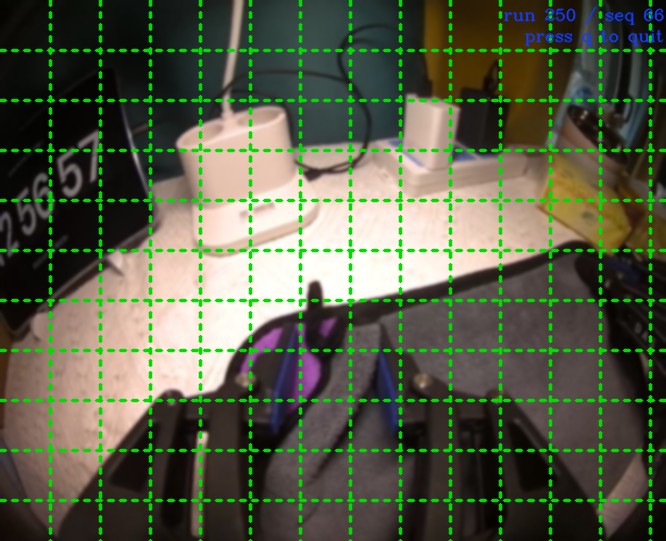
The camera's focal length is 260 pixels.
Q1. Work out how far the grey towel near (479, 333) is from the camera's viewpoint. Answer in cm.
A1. roughly 12.0 cm

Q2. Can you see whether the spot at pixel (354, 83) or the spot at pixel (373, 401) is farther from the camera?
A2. the spot at pixel (354, 83)

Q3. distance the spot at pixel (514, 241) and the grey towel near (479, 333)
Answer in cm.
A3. roughly 10.3 cm

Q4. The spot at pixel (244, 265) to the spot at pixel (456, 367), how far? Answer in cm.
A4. roughly 14.2 cm

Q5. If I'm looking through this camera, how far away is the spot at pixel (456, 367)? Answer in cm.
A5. roughly 11.0 cm

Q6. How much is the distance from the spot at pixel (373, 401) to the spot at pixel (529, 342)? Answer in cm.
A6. roughly 9.8 cm

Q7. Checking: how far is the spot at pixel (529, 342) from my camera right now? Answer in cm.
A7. roughly 11.1 cm

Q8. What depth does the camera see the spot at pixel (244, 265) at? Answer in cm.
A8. roughly 16.3 cm

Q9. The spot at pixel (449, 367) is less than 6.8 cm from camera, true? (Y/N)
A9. N

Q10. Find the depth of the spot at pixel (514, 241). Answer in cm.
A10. roughly 16.9 cm

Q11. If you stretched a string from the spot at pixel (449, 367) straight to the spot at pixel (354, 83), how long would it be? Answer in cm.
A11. roughly 24.1 cm

